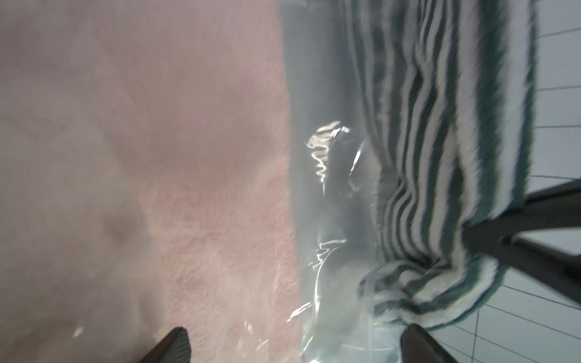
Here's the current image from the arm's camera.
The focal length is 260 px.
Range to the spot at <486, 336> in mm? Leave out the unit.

589

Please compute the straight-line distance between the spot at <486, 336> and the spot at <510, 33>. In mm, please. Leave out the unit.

707

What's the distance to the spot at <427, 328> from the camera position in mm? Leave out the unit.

189

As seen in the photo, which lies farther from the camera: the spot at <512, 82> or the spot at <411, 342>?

spot at <512, 82>

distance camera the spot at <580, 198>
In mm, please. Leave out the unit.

119

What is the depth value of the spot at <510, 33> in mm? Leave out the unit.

113

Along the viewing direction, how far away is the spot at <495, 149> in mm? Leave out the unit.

131

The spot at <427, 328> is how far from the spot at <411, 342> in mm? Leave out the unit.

127

